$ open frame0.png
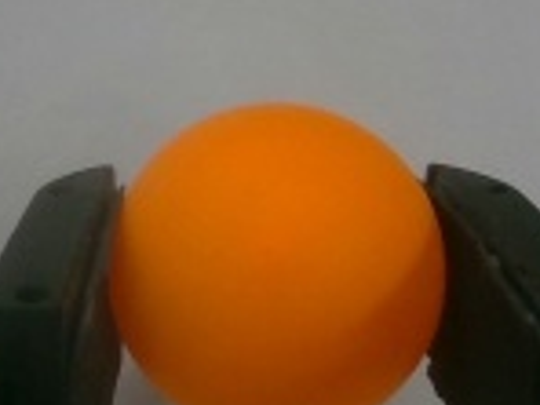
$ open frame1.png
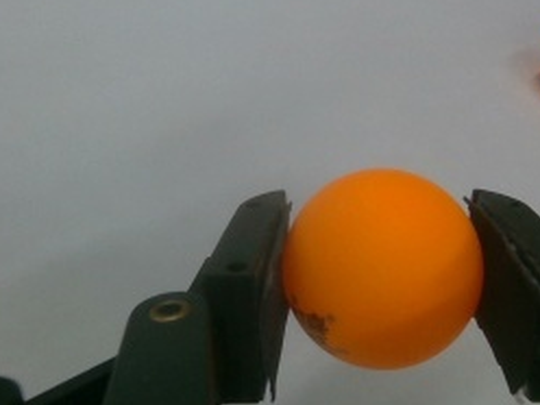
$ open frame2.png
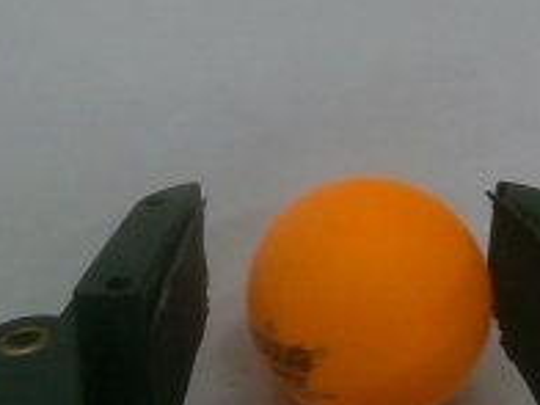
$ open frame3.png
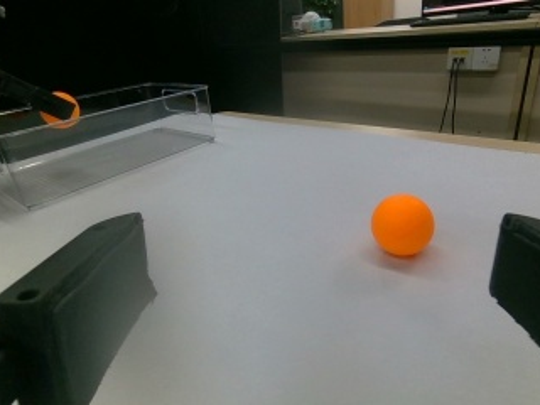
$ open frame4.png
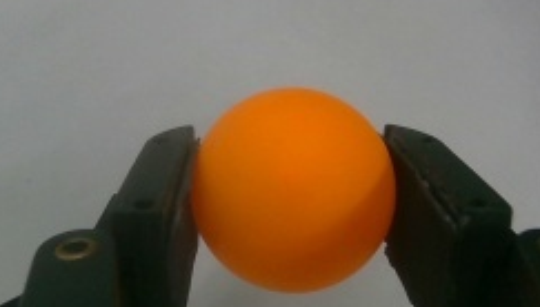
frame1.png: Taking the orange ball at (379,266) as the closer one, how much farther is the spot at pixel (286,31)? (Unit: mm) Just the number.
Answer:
199
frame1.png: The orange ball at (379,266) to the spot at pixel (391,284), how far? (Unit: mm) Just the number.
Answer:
3
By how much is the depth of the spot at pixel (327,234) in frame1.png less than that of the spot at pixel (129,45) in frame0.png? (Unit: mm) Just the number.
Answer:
85
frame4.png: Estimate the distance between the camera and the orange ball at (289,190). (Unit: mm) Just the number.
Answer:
70
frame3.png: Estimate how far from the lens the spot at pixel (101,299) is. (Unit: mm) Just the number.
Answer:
69
